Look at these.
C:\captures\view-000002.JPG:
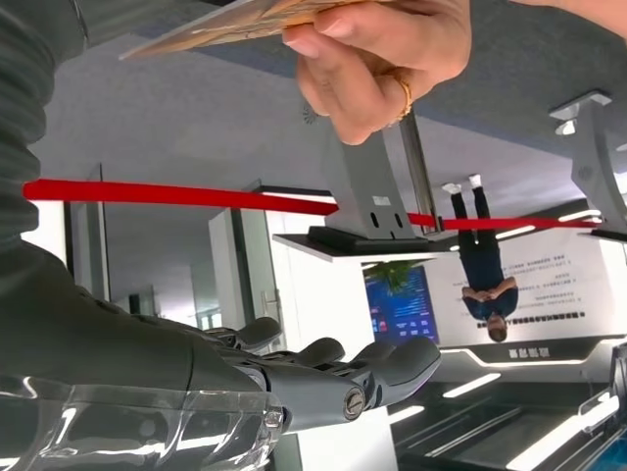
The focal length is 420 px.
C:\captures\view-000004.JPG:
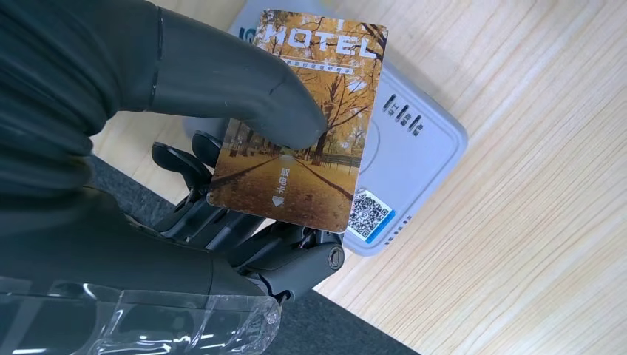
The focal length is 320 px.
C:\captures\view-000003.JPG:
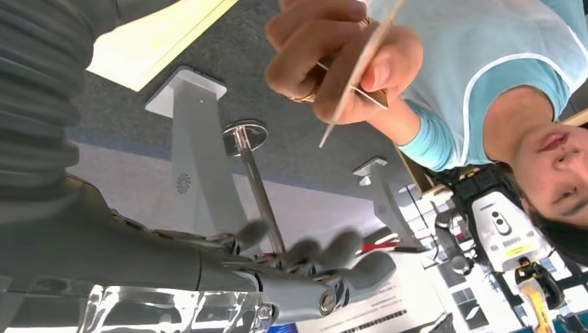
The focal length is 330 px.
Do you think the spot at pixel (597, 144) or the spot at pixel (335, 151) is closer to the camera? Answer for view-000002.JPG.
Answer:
Weighing the spot at pixel (597, 144) against the spot at pixel (335, 151) for camera distance, the nearer is the spot at pixel (335, 151).
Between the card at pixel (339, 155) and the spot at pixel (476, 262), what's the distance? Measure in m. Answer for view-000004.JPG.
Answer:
As the crow flies, the card at pixel (339, 155) to the spot at pixel (476, 262) is 0.14 m.
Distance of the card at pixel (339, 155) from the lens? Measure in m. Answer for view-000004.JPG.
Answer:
The distance between the lens and the card at pixel (339, 155) is 0.13 m.
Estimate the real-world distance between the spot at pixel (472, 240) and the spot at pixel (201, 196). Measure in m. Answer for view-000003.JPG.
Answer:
Taking depth into account, the spot at pixel (472, 240) and the spot at pixel (201, 196) are 1.44 m apart.
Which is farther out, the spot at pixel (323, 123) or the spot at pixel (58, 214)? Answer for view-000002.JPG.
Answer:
Depth comparison of the spot at pixel (323, 123) and the spot at pixel (58, 214): the farther is the spot at pixel (58, 214).
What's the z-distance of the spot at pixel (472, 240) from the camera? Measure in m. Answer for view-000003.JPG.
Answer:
The spot at pixel (472, 240) appears at a camera distance of 1.76 m.
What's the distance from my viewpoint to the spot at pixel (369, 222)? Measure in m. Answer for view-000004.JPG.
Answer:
Along the camera's viewing axis, the spot at pixel (369, 222) is 0.16 m out.
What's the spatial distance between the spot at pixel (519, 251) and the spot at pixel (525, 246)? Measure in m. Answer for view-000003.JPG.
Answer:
A straight line from the spot at pixel (519, 251) to the spot at pixel (525, 246) would be 0.04 m long.
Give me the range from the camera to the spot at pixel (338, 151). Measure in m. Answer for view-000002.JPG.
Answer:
The depth of the spot at pixel (338, 151) is 1.24 m.
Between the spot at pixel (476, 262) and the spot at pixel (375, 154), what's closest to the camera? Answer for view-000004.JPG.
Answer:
Of the spot at pixel (375, 154) and the spot at pixel (476, 262), the one nearer the lens is the spot at pixel (375, 154).
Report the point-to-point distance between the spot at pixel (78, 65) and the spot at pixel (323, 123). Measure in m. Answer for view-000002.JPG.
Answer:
The 3D distance between the spot at pixel (78, 65) and the spot at pixel (323, 123) comes to 1.15 m.
